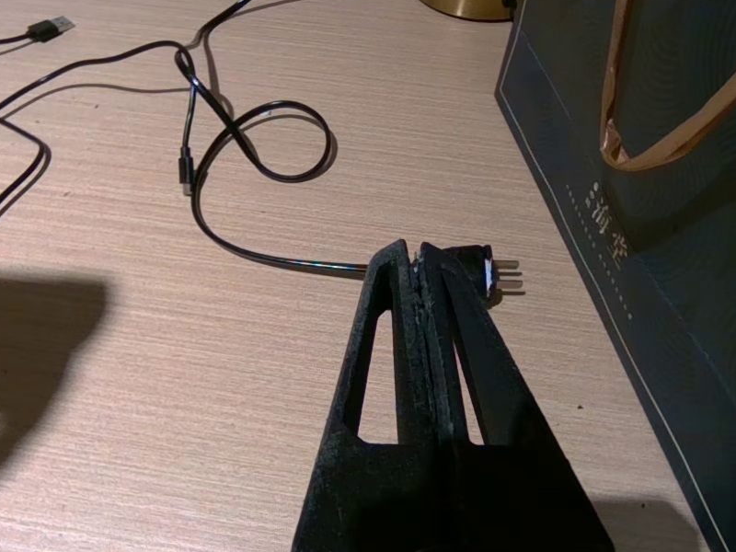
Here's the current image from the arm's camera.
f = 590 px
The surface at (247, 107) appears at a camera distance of 15.7 inches.
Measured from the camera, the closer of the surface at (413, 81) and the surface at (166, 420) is the surface at (166, 420).
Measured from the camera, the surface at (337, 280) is 12.5 inches away.
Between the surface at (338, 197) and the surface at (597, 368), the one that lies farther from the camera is the surface at (338, 197).
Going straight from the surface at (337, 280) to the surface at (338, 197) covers 2.3 inches.
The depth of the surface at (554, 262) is 13.0 inches.
